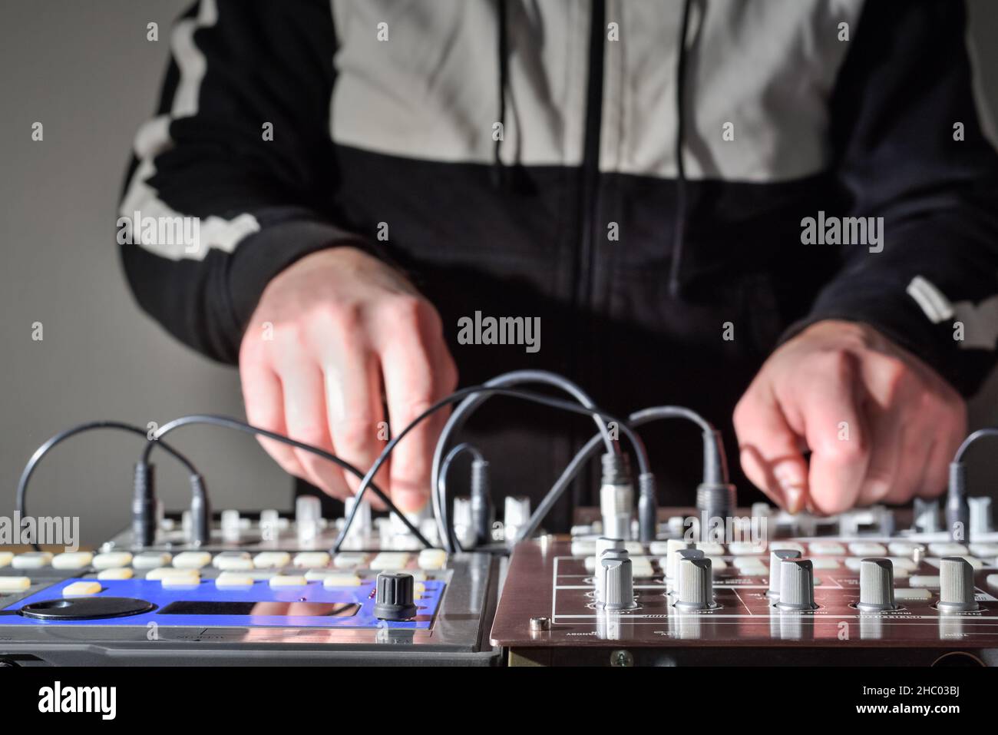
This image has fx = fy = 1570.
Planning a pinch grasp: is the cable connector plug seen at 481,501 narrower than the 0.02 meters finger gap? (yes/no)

Yes.

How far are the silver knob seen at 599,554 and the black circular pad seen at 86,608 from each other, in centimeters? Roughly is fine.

About 19 centimeters.

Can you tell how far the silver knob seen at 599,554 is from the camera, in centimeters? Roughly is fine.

About 60 centimeters.

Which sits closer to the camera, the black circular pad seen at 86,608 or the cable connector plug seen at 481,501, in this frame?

The black circular pad.

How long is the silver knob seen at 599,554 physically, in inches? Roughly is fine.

About 1 inch.

